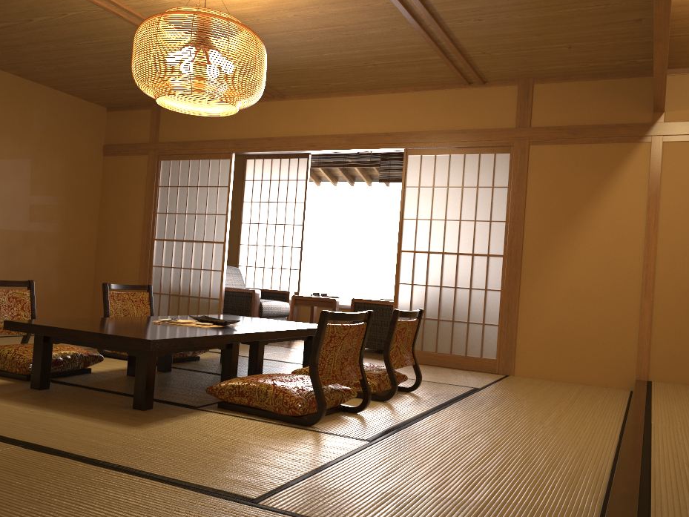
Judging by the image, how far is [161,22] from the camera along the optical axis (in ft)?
11.9

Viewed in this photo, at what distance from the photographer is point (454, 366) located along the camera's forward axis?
18.8 ft

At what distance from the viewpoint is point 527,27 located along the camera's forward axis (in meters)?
4.52

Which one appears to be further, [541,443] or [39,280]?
[39,280]

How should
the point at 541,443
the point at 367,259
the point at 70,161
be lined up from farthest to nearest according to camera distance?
the point at 367,259
the point at 70,161
the point at 541,443

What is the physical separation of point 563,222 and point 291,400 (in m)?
3.25

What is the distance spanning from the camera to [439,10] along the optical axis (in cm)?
434

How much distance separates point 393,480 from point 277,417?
95cm

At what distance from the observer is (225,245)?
683 centimetres

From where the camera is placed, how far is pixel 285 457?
249cm

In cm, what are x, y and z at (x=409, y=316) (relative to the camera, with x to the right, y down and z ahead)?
(39, 35, 397)

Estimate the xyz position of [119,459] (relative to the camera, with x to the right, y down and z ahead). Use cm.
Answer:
(-80, 71, 230)

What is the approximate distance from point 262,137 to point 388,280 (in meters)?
8.03

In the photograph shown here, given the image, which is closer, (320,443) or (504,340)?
(320,443)

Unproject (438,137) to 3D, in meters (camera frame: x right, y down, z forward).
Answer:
(0.84, -1.08, 5.89)

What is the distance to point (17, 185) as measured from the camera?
21.6ft

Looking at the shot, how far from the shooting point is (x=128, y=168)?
7.44 metres

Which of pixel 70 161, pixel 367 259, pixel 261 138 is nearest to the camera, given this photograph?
pixel 261 138

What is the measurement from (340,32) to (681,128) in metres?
2.70

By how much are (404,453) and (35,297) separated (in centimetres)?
545

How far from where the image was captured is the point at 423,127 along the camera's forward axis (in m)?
5.98

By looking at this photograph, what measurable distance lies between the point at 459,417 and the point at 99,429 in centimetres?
185
